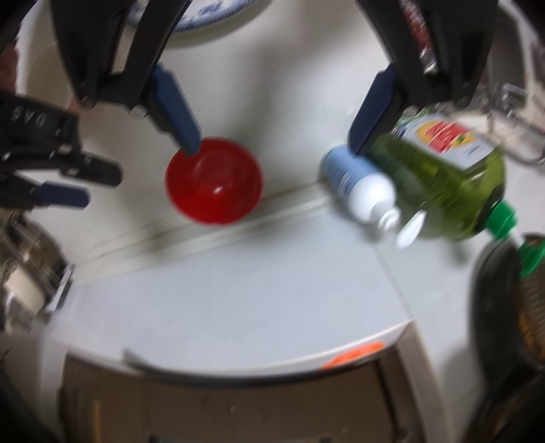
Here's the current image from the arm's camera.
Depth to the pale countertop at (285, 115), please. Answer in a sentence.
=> It's 0.260 metres away.
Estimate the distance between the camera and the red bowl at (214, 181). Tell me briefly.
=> 0.289 metres.
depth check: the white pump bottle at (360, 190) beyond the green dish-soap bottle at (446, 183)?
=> yep
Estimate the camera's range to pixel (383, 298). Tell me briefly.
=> Somewhere near 0.176 metres.
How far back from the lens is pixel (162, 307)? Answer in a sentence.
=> Its depth is about 0.242 metres.
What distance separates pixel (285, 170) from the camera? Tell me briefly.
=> Roughly 0.312 metres.
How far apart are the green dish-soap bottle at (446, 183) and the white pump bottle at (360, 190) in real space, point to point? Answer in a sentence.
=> It comes to 0.093 metres.
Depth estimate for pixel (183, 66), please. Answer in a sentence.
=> Pixel (183, 66) sits about 0.198 metres away.
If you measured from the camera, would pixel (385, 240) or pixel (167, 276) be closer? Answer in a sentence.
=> It's pixel (385, 240).
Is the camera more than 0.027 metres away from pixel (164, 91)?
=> yep
